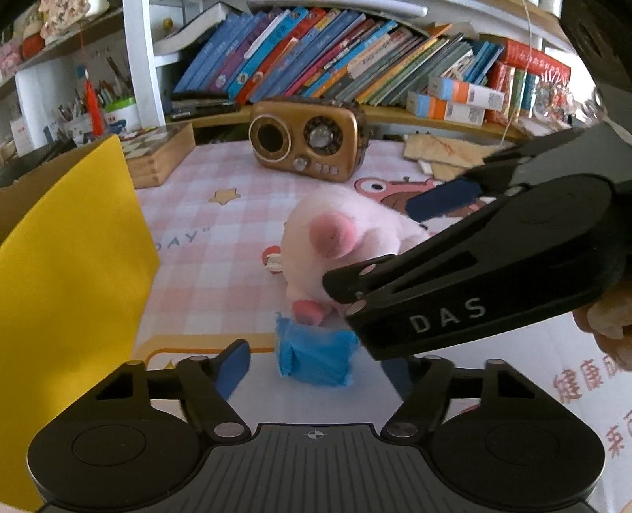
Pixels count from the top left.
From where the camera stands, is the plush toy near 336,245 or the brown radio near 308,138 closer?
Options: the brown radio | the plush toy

the plush toy

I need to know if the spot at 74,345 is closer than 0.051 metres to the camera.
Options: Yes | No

No

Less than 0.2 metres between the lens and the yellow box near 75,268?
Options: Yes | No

Yes

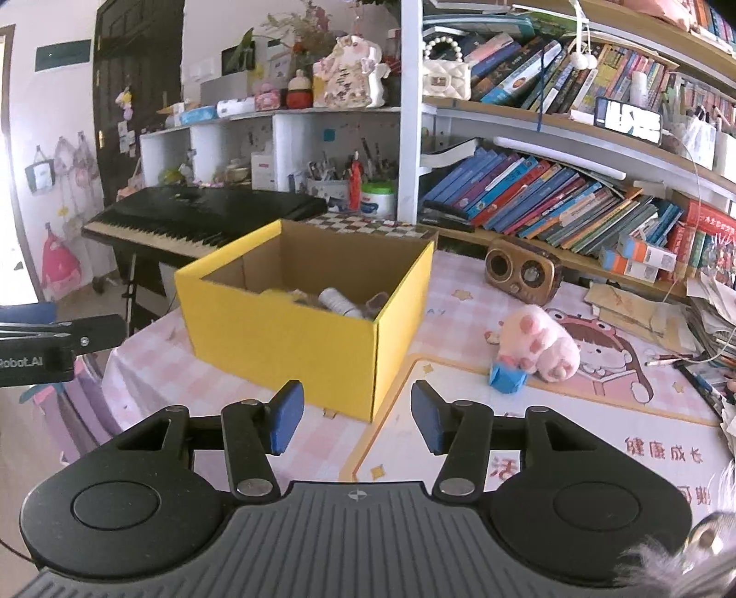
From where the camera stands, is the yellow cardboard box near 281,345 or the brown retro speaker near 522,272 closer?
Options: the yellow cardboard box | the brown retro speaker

the yellow cardboard box

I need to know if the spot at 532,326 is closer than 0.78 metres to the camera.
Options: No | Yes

Yes

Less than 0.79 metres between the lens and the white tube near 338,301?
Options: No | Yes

Yes

